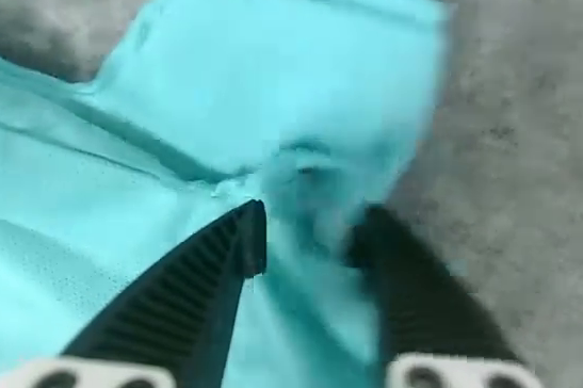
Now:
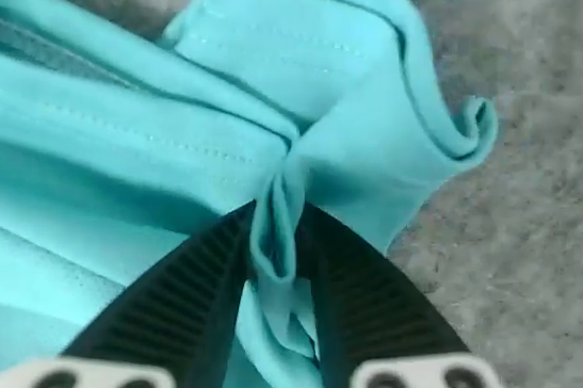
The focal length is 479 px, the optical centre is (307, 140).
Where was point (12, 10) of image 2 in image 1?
out of view
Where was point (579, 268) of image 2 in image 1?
[486, 180]
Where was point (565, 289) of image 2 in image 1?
[476, 201]
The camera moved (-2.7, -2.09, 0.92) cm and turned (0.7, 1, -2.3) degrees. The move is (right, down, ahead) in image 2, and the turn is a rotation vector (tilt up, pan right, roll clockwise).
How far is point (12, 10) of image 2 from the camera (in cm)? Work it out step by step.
In image 1: out of view, so can't triangulate
Depth ≈ 10.4 cm
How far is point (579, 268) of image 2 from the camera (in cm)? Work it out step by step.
In image 1: (486, 180)
Lens distortion: small
Corrected for the turn = (486, 180) rotated by (-0.7, -1, 2.3) degrees = (475, 193)
Disparity in x = 475 - 579 = -104 px
Pixels from centre = 475 - 307 = 168 px
Depth = (focal length * move right - pixels from centre * move ahead) / disparity = (479 * (-2.7) - 168 * 0.92) / (-104) = (-1293.3 - 154.56) / (-104) = -1447.86 / (-104) = 13.9 cm
